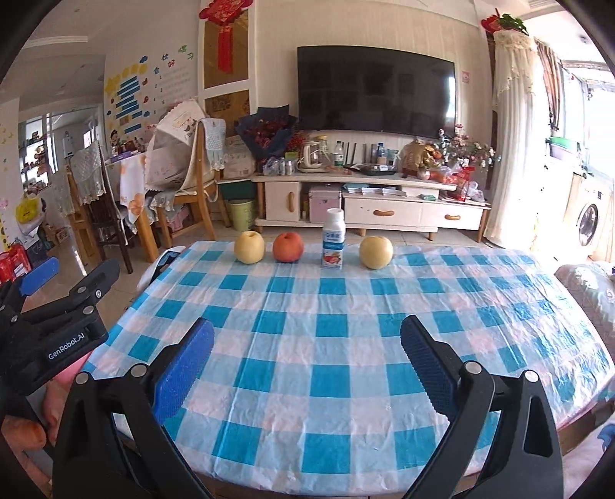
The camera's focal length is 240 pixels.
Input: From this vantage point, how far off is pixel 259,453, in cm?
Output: 20.5 cm
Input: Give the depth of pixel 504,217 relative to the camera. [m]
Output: 1.336 m
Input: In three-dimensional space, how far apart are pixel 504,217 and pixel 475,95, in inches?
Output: 40.9 in
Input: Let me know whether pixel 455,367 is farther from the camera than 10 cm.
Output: No
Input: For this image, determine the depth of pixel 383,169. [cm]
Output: 153.8 cm
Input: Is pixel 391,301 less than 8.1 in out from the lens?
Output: No
